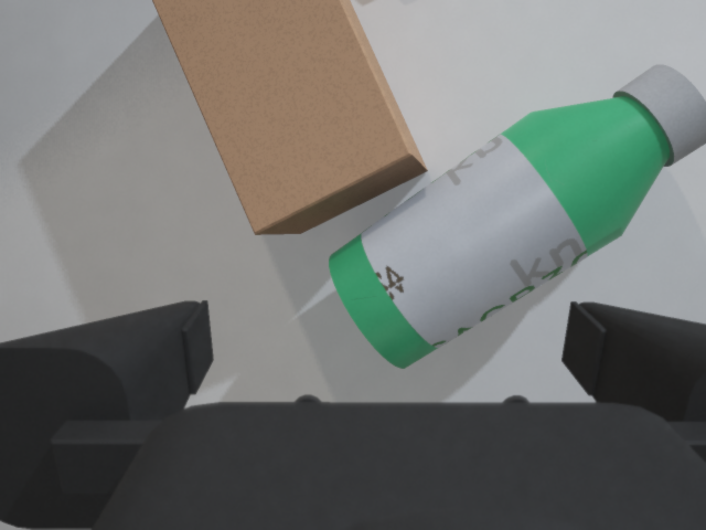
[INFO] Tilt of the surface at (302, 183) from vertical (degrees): 90
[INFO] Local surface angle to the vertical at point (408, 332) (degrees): 58
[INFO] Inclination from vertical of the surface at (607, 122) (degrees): 54
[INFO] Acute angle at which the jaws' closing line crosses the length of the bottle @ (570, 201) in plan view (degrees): 35
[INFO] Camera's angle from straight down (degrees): 15
